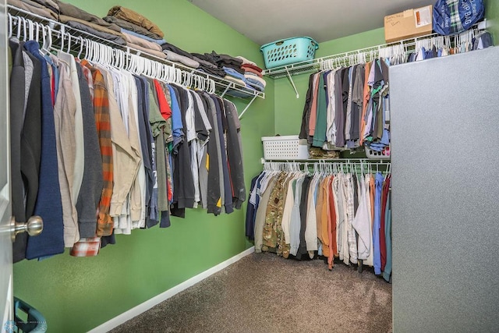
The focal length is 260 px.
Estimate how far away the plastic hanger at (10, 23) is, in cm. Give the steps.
Endpoints: (10, 13), (10, 37)
Actual span ≈ 9.4 cm
Span in the image = 37 − 13 = 24 px
Depth = focal length × actual span / span in the image = 260 × 9.4 / 24 = 101.8 cm
